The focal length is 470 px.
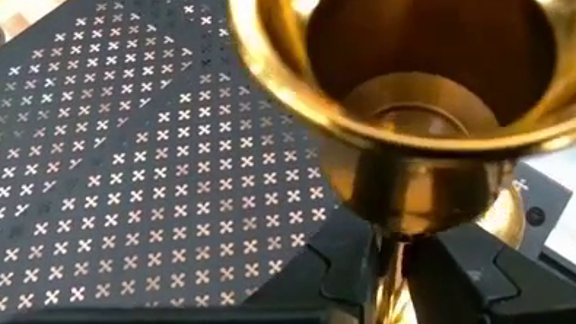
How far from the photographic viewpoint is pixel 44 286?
0.239 metres

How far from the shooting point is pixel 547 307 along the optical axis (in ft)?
0.177

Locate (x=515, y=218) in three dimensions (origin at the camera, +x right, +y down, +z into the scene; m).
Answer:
(0.106, 0.026, 0.211)

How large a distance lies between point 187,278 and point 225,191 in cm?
4.4

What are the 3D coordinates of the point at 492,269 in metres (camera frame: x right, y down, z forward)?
(0.029, 0.015, 0.065)

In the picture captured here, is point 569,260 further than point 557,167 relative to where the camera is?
No

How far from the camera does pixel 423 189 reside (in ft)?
0.202

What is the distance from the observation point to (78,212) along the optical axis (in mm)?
254

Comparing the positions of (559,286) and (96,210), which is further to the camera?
(96,210)

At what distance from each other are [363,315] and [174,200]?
19.7 cm

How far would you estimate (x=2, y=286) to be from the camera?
24.2 cm

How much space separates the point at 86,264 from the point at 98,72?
4.54 inches

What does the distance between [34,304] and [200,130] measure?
0.359ft

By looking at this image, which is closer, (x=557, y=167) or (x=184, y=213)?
(x=184, y=213)

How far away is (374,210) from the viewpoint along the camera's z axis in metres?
0.072

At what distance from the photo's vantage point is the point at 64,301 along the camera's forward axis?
23.5cm

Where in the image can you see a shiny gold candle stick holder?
(438, 50)

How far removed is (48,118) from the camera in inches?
11.11
